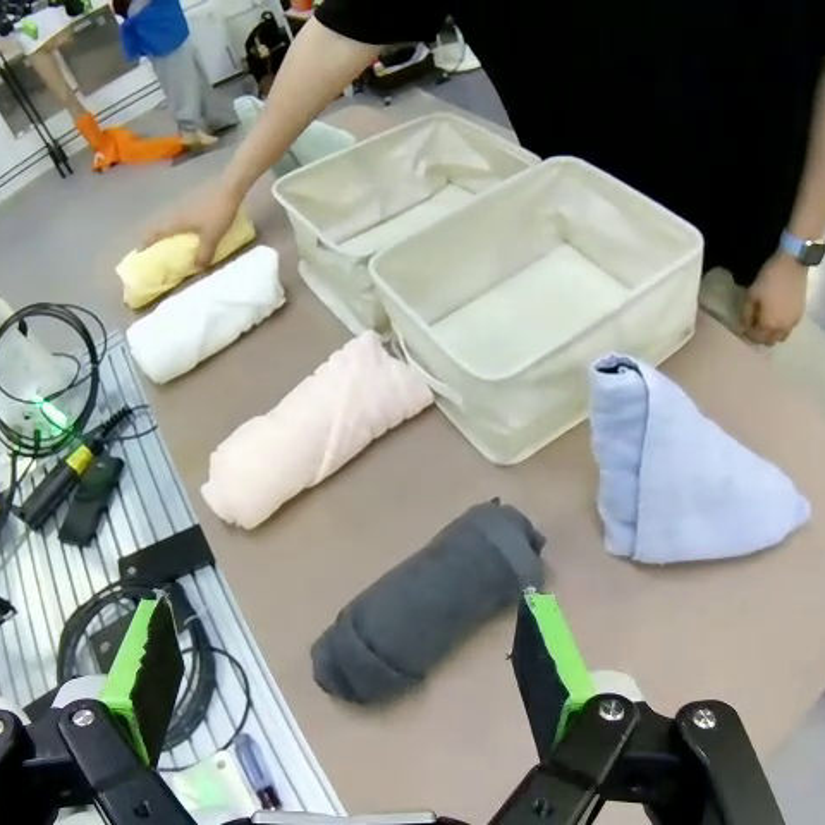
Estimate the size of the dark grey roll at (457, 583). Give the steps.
Actual size ≈ 21.1 cm
Edge pixels: (324, 689), (532, 525)
Size in the image = √((532 − 324)² + (689 − 525)²) = 265 px
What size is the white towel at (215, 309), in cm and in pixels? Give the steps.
Actual size ≈ 20.8 cm
Edge pixels: (137, 360), (277, 270)
Size in the image = √((277 − 137)² + (360 − 270)²) = 166 px
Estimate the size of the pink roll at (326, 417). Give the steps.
Actual size ≈ 24.0 cm
Edge pixels: (208, 501), (405, 362)
Size in the image = √((405 − 208)² + (501 − 362)²) = 241 px
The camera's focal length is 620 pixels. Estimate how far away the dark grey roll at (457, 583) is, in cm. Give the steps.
Depth = focal length × actual size / size in the image = 620 × 21.1 / 265 = 49.4 cm
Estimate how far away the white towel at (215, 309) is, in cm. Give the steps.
Depth = focal length × actual size / size in the image = 620 × 20.8 / 166 = 77.7 cm
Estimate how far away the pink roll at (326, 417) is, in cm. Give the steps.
Depth = focal length × actual size / size in the image = 620 × 24.0 / 241 = 61.7 cm
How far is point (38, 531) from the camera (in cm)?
89.3
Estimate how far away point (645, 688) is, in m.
0.44
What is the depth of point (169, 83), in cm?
277.4
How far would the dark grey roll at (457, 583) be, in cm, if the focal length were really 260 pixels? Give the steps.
Depth = focal length × actual size / size in the image = 260 × 21.1 / 265 = 20.7 cm
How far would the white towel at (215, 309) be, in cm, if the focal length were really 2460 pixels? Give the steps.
Depth = focal length × actual size / size in the image = 2460 × 20.8 / 166 = 308.2 cm
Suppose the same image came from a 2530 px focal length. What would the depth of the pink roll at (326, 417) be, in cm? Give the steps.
Depth = focal length × actual size / size in the image = 2530 × 24.0 / 241 = 252.0 cm
